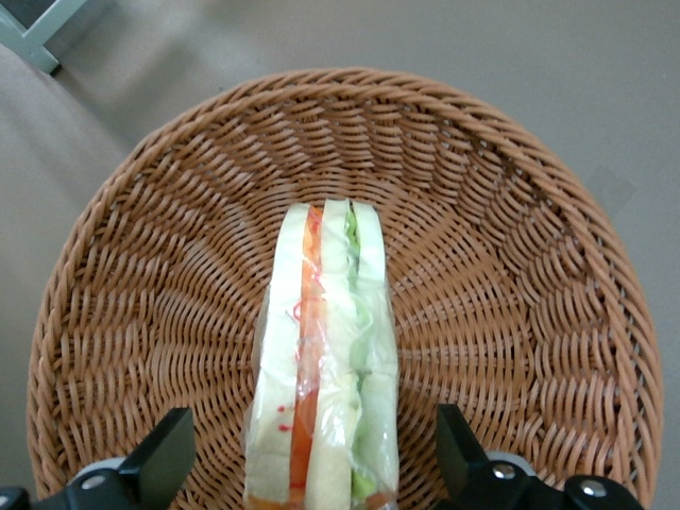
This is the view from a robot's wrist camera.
Prompt: alignment move for the basket seen at column 511, row 266?
Options: right by 10.2 cm, then down by 4.0 cm | left by 10.2 cm, then up by 4.0 cm | left by 10.2 cm, then down by 4.0 cm | right by 10.2 cm, then up by 4.0 cm
Response: right by 10.2 cm, then up by 4.0 cm

Prompt: 12 cm forward along the gripper axis — would that still leave it short of the basket seen at column 511, row 266?
Options: No | Yes
Response: No

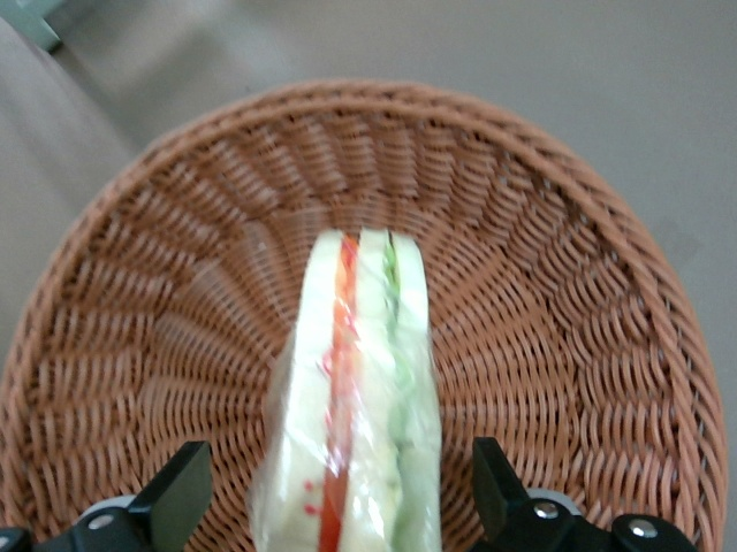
Prompt: alignment move for the sandwich seen at column 363, row 380?
Options: right by 0.9 cm, then up by 2.4 cm | right by 0.9 cm, then down by 2.4 cm
Response: right by 0.9 cm, then up by 2.4 cm

